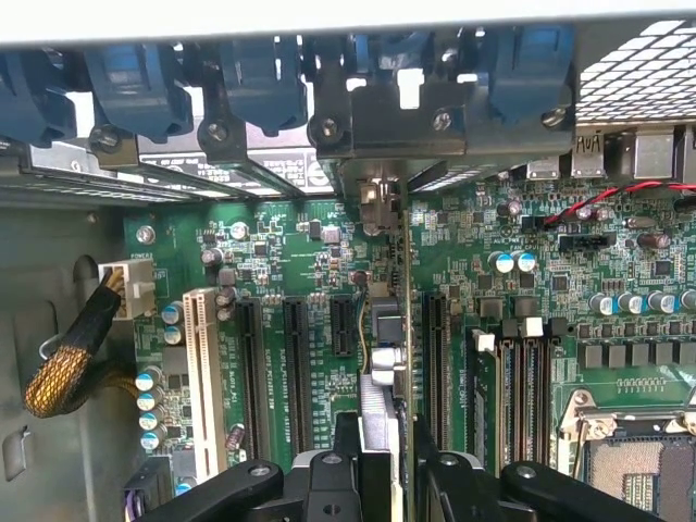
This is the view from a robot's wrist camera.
- distance from camera to the point at (510, 324) in centimetres?
= 17.6
- distance from camera to the point at (259, 362) in centimetres?
= 19.5
- distance from camera to the point at (480, 390) in centimetres?
= 18.4
- distance from camera to the point at (240, 266) in centimetres?
= 19.1
- distance from camera to the point at (512, 117) in centimetres?
= 7.2
